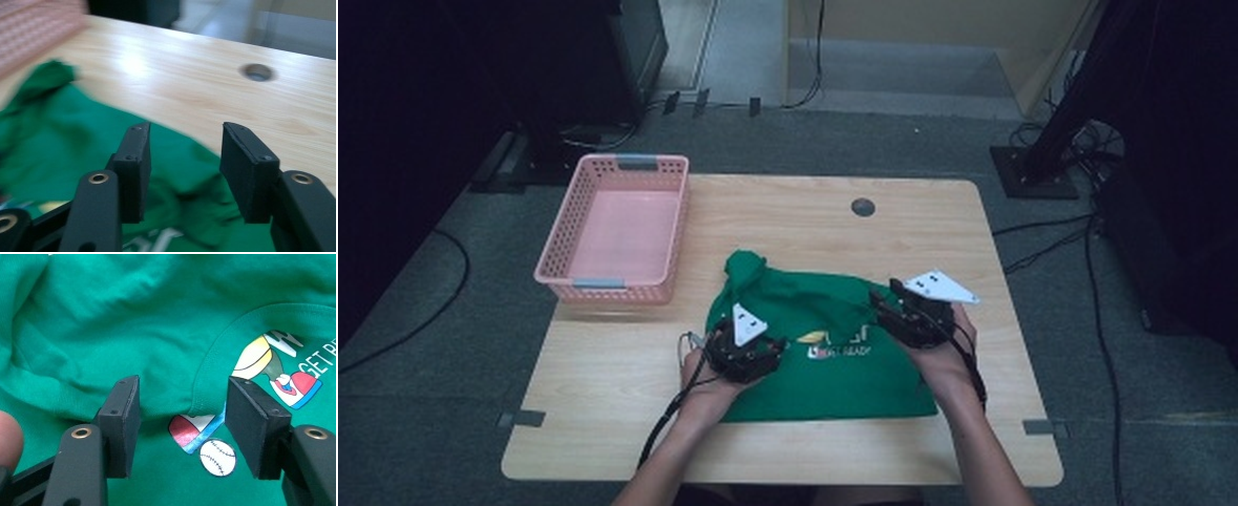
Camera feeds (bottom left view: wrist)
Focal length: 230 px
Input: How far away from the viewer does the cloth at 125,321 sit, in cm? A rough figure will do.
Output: ~14 centimetres
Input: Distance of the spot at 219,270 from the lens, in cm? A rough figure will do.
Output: ~14 centimetres
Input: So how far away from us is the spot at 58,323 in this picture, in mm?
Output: ~130 millimetres
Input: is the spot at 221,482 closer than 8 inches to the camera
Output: yes
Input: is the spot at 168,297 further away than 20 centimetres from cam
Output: no
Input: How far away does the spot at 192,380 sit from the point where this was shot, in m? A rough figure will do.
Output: ~0.12 metres
